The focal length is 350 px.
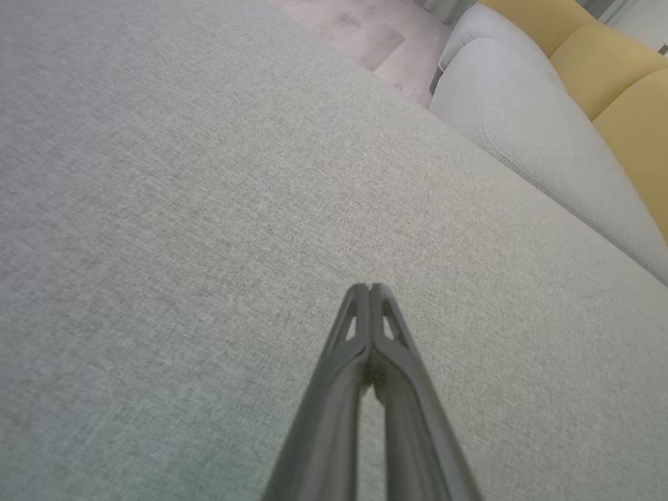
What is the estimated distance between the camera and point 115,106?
0.19m

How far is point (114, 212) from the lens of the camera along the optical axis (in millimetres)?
156

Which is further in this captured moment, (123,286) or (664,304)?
(664,304)

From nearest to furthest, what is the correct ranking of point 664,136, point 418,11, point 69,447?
point 69,447 → point 664,136 → point 418,11

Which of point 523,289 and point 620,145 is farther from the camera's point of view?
point 620,145

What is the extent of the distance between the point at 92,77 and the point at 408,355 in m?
0.22

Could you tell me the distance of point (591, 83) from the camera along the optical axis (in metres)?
1.53

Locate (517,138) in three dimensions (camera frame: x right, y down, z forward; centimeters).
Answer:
(32.5, -19.9, 60.2)

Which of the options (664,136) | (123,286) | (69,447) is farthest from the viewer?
(664,136)

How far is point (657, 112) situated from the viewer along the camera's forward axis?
1.05 meters

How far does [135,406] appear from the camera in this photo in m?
0.12

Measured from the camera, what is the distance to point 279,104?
25.0cm

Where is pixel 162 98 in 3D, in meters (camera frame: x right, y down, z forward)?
(-0.095, -0.085, 0.207)

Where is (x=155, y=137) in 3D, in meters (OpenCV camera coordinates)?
(-0.090, -0.057, 0.187)

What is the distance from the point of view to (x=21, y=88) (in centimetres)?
17.5

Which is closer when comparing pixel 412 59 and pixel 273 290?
pixel 273 290

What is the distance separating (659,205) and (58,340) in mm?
1202

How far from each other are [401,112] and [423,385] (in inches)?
12.80

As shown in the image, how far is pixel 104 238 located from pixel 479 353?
0.615ft

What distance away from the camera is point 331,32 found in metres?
1.55

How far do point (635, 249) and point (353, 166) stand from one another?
0.65 metres

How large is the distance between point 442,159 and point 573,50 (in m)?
2.37

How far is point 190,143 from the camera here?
0.19m
